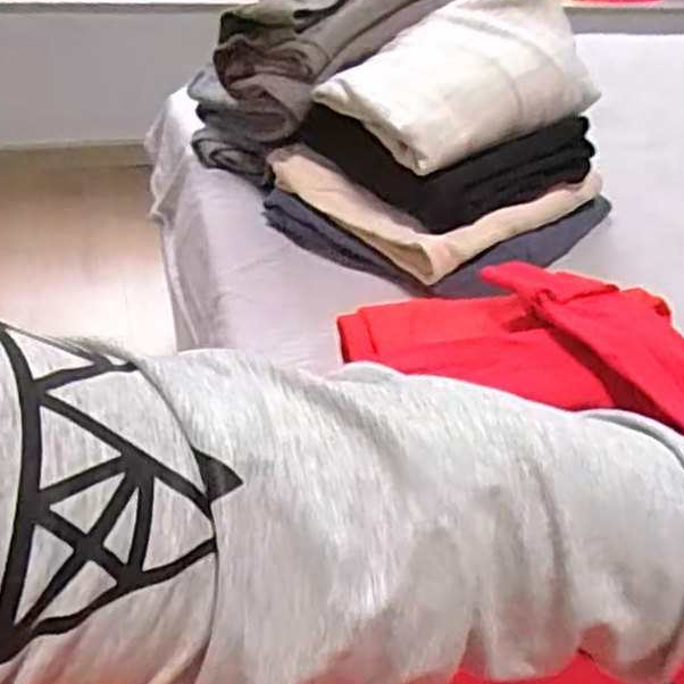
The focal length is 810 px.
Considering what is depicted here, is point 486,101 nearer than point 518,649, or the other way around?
point 518,649

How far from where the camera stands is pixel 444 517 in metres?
0.218

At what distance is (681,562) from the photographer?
0.772ft

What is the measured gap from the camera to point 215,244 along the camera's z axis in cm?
69.6

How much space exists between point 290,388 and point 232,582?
0.061m

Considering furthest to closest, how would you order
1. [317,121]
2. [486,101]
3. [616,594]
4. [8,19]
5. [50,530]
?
1. [8,19]
2. [317,121]
3. [486,101]
4. [616,594]
5. [50,530]

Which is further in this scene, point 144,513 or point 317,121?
point 317,121

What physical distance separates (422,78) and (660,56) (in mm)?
761

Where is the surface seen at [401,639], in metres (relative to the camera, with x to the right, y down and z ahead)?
(0.016, 0.080, 0.220)

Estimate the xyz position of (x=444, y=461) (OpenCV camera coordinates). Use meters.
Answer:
(0.029, 0.033, 0.223)

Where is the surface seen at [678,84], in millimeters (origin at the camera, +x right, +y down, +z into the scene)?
(475, -364, 1102)

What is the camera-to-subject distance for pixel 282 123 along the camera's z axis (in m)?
0.699

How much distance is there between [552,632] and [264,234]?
20.21 inches

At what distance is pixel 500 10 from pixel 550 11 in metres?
0.042

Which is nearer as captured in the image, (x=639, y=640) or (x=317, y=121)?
(x=639, y=640)

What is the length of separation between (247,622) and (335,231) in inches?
19.36

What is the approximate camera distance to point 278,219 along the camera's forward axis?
0.702 meters

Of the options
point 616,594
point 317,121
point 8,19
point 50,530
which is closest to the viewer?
point 50,530

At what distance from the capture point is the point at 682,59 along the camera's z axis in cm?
119.6

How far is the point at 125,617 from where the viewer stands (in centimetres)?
18.1

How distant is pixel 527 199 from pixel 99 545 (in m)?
0.530

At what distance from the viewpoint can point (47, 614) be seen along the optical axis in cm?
16.8

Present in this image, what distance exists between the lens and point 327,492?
211mm
